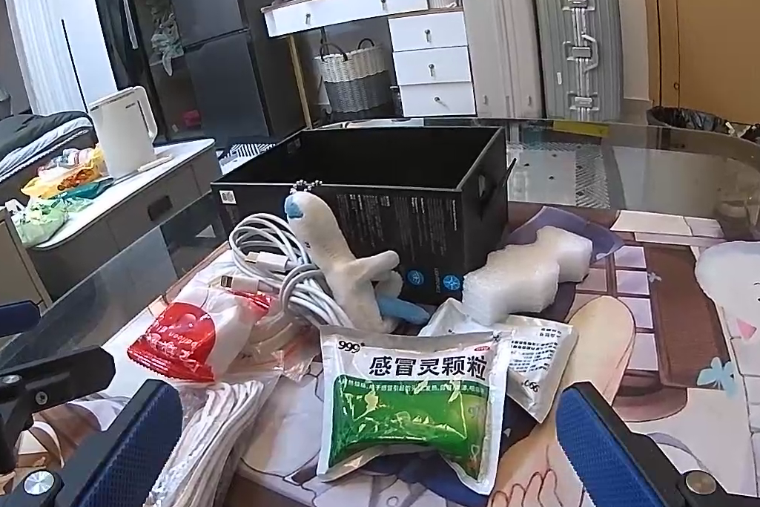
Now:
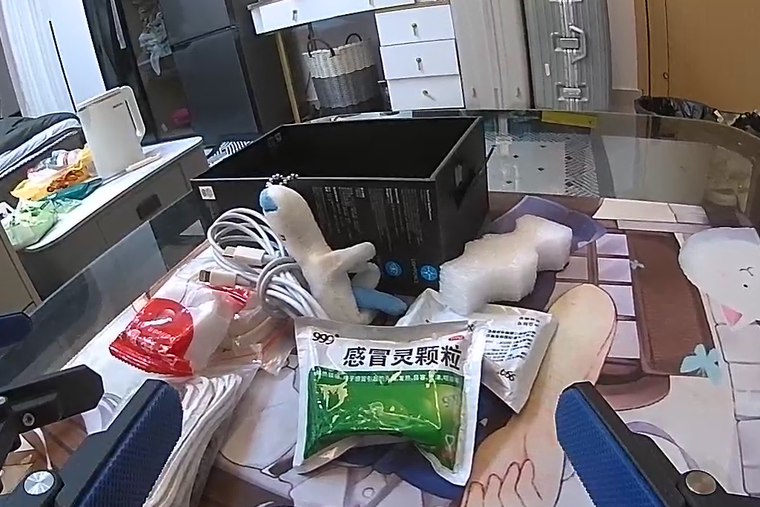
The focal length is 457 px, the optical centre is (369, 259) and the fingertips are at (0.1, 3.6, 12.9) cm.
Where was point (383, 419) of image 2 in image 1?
[410, 429]
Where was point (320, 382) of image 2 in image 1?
[346, 391]
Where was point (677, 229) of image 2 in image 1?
[693, 242]
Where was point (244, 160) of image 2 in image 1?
[261, 165]
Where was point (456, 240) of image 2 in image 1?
[479, 251]
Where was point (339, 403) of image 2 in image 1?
[366, 412]
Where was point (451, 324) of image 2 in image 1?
[476, 335]
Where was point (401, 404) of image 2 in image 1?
[427, 414]
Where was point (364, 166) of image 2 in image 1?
[386, 174]
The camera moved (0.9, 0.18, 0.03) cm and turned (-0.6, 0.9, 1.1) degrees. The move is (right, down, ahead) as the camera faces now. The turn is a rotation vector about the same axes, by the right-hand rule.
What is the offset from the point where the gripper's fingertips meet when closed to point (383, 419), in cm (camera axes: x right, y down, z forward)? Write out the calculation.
Same point in image 1: (410, 429)
Lens distortion: small
Without the rotation = (410, 429) rotated by (0.6, -0.9, -1.1) degrees = (406, 423)
Shift in x = 406 - 383 = 23 px
Pixels from centre = 406 - 369 = 37 px
Depth = (focal length * move right - pixels from centre * move ahead) / shift = (457 * 0.9 - 37 * 0.03) / 23 = (411.3 - 1.11) / 23 = 410.19 / 23 = 17.8 cm
Right of the camera ~ 0.6 cm
Down from the camera ~ 6.5 cm
Offset = (right, down, depth) - fingertips = (0.6, 6.5, 17.8) - (0.1, 3.6, 12.9) = (0.5, 2.9, 4.9) cm
Would closing now pinch that exact spot? no
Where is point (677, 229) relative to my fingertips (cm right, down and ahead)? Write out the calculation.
Same point in image 1: (693, 242)
Lens distortion: too large to triangulate
Estimated depth ~ 27.3 cm
Right of the camera ~ 22.1 cm
Down from the camera ~ -2.2 cm
Offset = (right, down, depth) - fingertips = (22.1, -2.2, 27.3) - (0.1, 3.6, 12.9) = (22.0, -5.8, 14.4) cm
Would closing now pinch that exact spot? no
